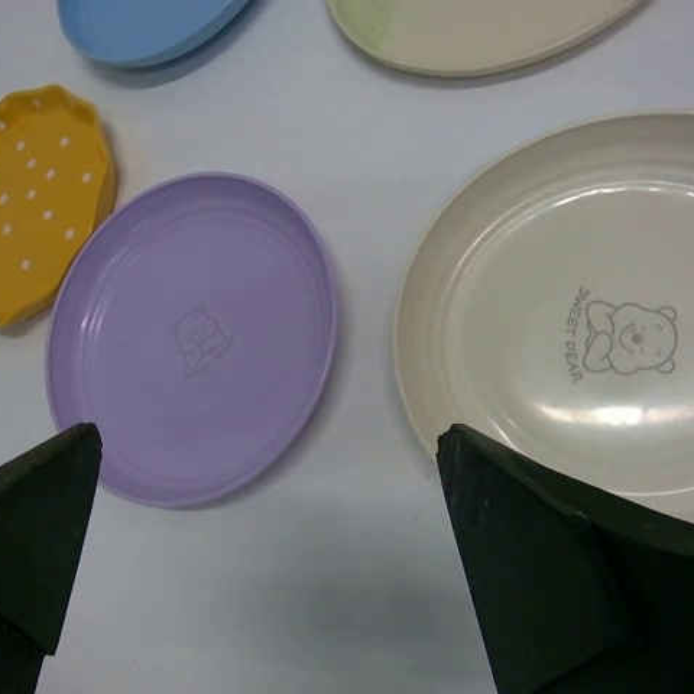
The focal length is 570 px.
If the arm reached for the image centre instead of the lavender plate at column 197, row 340, which way would it need to shift to reach the lavender plate at column 197, row 340, left or right?
left
Would turning the camera right reduce the error in centring the orange dotted plate at column 15, row 203?
no
